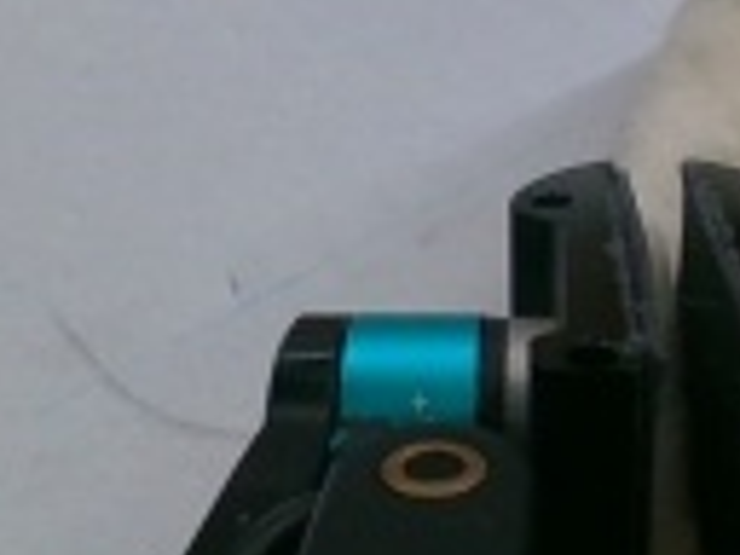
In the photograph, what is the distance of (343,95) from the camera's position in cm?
20.8

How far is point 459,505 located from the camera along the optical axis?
0.068 metres

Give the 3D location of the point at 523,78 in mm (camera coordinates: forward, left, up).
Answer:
(211, -26, 34)

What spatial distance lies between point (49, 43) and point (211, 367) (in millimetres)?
73

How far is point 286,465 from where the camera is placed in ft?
0.269

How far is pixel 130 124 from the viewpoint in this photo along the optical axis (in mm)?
204

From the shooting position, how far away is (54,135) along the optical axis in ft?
0.661

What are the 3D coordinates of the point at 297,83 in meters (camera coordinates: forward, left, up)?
(0.210, 0.011, 0.032)

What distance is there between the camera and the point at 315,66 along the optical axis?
0.213 meters

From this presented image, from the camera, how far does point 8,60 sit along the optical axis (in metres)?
0.213

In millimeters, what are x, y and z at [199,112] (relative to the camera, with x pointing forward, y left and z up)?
(206, 27, 27)

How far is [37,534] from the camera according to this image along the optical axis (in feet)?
0.518

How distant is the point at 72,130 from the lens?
0.666 ft

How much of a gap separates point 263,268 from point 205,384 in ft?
0.069
